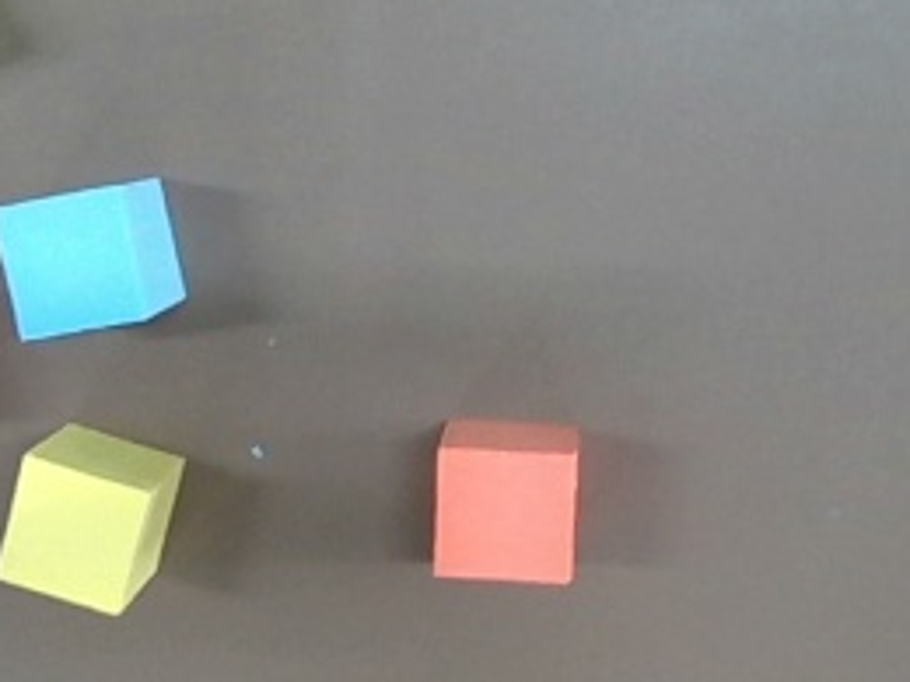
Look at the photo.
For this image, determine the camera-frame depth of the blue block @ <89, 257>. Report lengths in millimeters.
587 millimeters
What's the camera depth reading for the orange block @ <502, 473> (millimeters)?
598 millimeters
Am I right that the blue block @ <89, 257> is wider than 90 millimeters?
No
